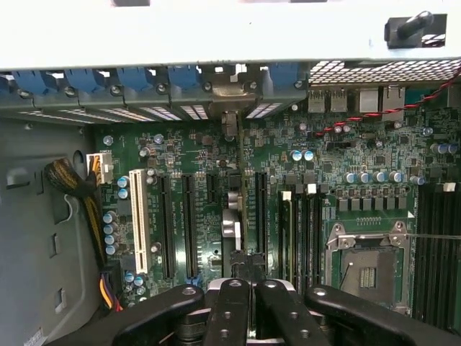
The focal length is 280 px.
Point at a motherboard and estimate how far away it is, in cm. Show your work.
Location: (324, 201)
Edges: (102, 206), (417, 209)
Apparent span = √((417 − 102)² + (209 − 206)²) = 315 px
Physical span ≈ 27.5 cm
Depth = focal length × physical span / apparent span = 280 × 27.5 / 315 = 24.4 cm
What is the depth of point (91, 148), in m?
0.235
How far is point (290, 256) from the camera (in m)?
0.245
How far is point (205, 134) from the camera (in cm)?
23.7
